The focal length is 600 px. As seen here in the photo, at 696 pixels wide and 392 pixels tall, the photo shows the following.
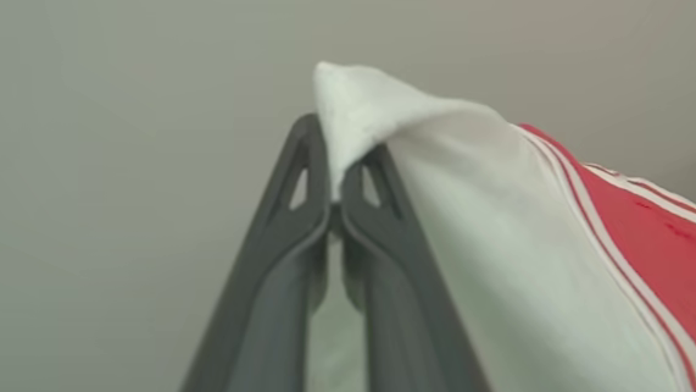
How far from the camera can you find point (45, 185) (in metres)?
0.341

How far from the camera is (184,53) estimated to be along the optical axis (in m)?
0.327

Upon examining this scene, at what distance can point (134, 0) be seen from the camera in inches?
11.91

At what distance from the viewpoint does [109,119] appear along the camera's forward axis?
1.092 feet
